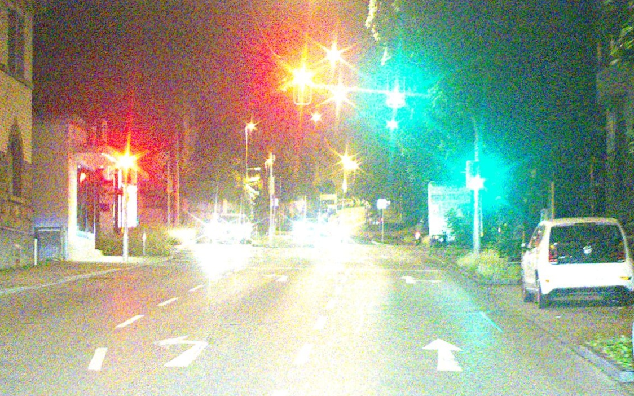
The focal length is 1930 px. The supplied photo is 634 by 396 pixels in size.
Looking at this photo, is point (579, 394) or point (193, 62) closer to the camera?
point (579, 394)

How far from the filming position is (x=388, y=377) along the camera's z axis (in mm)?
18407

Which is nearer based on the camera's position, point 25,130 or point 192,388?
point 192,388

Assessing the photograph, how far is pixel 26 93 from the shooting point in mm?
47062

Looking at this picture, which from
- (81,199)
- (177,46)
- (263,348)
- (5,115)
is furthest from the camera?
(177,46)

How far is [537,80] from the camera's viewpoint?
4585 cm

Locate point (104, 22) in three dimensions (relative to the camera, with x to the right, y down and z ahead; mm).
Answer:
(-7154, -5863, 65127)

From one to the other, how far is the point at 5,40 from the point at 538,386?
28599 mm

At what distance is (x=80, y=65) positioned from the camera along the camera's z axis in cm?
6642

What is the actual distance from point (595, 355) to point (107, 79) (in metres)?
46.0

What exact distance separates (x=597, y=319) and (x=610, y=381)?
35.9 ft

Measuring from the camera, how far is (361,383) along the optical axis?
58.8 feet

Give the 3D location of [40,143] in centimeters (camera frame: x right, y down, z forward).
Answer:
(-697, -137, 4870)

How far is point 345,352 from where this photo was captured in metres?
21.9

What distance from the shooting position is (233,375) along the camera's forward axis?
60.6ft

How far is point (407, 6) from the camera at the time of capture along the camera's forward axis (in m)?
48.4

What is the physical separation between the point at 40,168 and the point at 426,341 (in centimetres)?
2640

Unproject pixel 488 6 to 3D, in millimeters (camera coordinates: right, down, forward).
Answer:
(4095, -4556, 46424)

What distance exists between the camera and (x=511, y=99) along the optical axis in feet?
158

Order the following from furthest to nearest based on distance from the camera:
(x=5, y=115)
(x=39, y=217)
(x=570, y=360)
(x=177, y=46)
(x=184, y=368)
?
(x=177, y=46), (x=39, y=217), (x=5, y=115), (x=570, y=360), (x=184, y=368)

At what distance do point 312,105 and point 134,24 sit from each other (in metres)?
8.93

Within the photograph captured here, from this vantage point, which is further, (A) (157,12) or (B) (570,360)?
(A) (157,12)

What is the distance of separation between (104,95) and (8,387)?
162 feet
